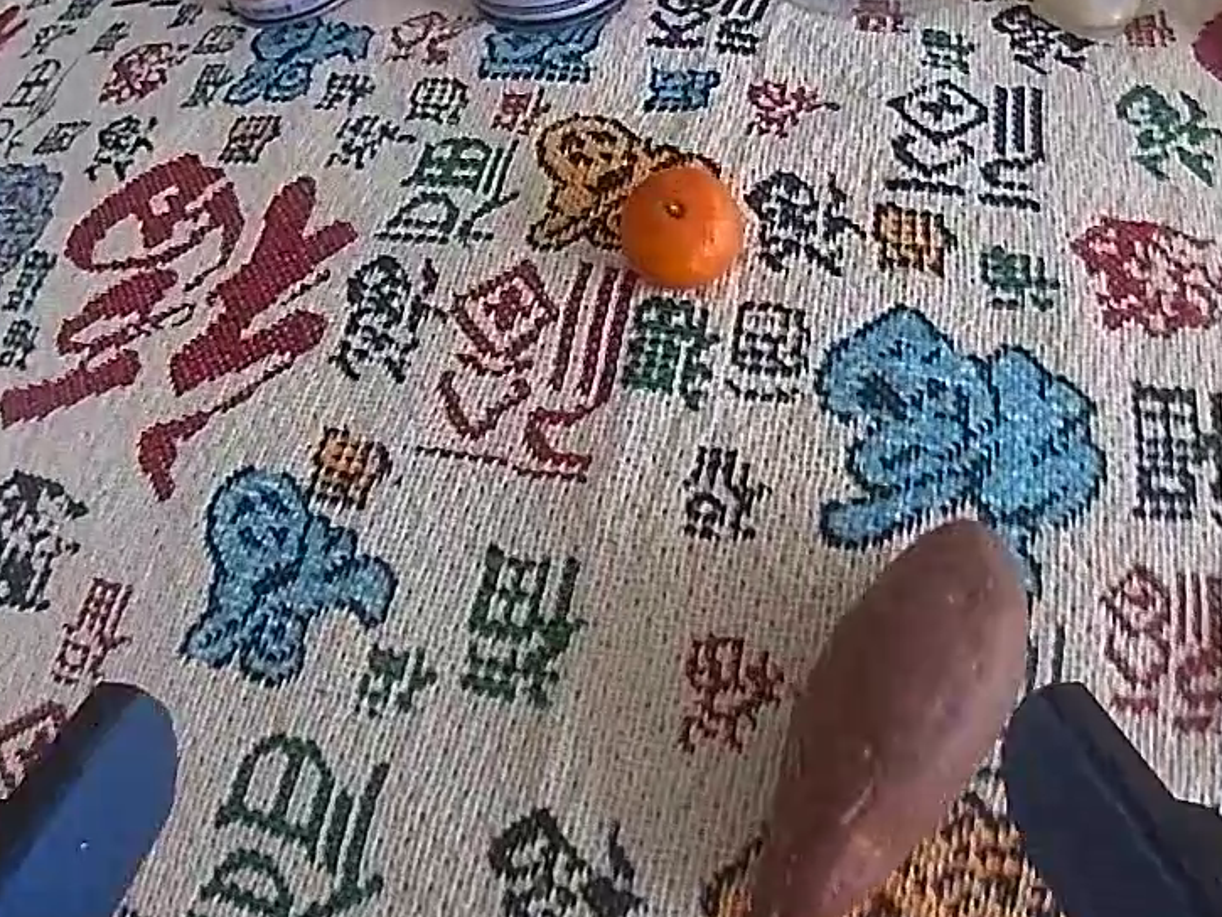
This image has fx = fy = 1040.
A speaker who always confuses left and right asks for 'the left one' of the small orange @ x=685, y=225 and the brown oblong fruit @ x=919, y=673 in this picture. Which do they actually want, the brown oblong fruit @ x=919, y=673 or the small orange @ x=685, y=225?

the brown oblong fruit

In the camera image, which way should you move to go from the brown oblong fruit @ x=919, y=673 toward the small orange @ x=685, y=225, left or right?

left

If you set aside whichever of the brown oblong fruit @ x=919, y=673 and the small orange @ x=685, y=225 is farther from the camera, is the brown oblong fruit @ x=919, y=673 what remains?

yes

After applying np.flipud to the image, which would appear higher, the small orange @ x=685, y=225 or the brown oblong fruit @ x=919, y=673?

the brown oblong fruit

